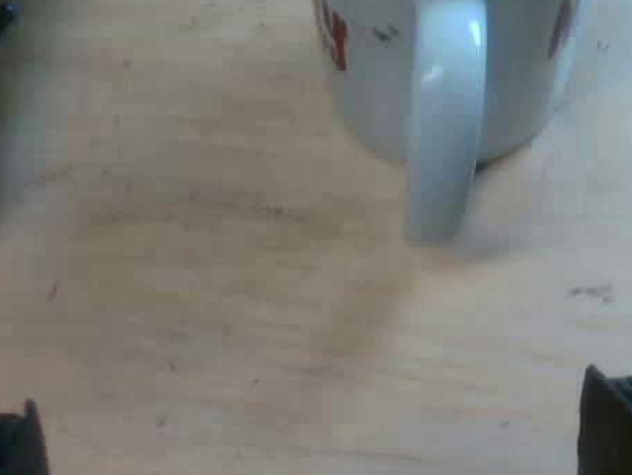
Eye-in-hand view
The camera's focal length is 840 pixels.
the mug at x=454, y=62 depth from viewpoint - 190 mm
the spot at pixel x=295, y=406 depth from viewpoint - 237 mm
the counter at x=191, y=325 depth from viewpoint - 253 mm
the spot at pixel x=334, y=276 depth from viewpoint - 255 mm
